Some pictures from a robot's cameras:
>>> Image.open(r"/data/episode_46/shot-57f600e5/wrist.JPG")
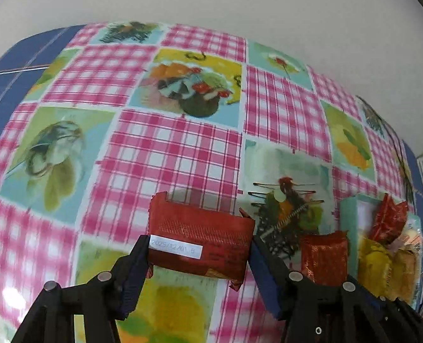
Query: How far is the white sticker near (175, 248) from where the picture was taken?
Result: 102 mm
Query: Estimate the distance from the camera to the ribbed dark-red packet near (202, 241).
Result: 105 mm
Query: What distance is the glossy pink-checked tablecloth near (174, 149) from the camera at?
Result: 169 mm
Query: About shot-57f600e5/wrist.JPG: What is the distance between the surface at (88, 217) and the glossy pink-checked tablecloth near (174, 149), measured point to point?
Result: 93 mm
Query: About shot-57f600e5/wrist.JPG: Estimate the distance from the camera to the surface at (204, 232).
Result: 107 mm
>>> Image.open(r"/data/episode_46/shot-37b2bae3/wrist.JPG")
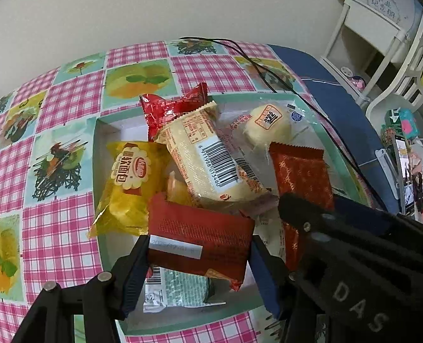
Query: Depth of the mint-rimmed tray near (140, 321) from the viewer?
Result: 127 mm
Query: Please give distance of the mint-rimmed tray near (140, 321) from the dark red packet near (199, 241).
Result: 112 mm
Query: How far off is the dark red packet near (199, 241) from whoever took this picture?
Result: 105 mm
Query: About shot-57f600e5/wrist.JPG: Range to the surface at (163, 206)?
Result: 112 mm
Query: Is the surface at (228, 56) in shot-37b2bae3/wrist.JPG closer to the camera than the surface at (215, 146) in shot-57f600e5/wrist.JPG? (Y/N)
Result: N
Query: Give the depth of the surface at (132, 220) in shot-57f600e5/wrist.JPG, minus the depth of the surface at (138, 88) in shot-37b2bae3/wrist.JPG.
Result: -129 mm
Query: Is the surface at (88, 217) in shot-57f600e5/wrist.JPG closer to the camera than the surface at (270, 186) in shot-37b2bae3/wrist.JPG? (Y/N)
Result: Y
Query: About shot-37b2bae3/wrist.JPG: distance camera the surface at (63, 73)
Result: 279 mm
